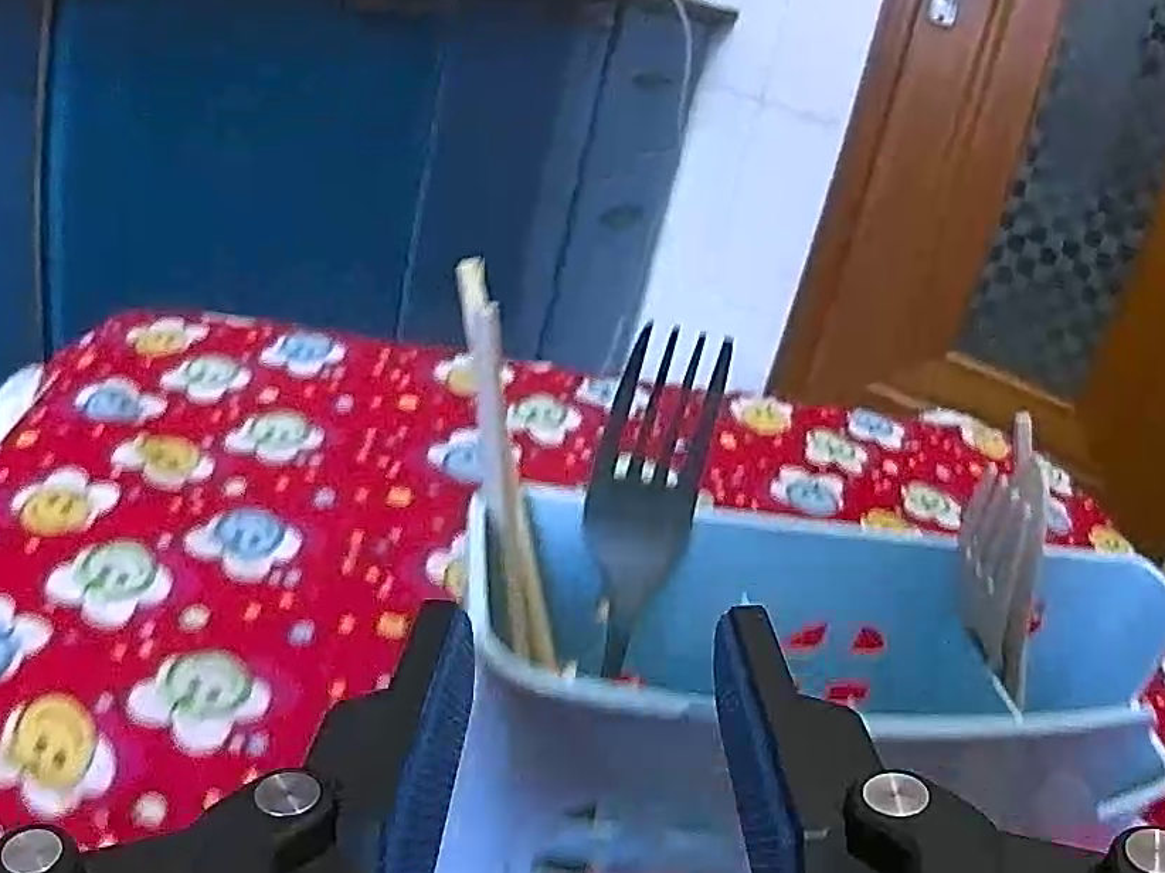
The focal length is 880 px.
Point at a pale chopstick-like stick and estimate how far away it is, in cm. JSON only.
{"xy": [482, 322], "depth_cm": 16.4}
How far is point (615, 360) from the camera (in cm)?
170.9
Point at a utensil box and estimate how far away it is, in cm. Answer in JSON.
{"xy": [593, 859], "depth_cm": 14.8}
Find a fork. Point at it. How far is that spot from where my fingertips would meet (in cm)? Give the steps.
Where the fingertips would meet: at (600, 630), depth ≈ 13.1 cm
Fork: at (639, 502), depth ≈ 18.2 cm
Forward = object depth - fingertip depth = 18.2 - 13.1 = 5.1 cm
Right of the fingertips ≈ 0.8 cm
Down from the fingertips ≈ -1.4 cm
Distance = √(forward² + right² + down²) = √(5.1² + 0.8² + (-1.4)²) = 5.3 cm
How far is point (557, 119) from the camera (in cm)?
113.9
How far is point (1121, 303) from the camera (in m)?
1.32
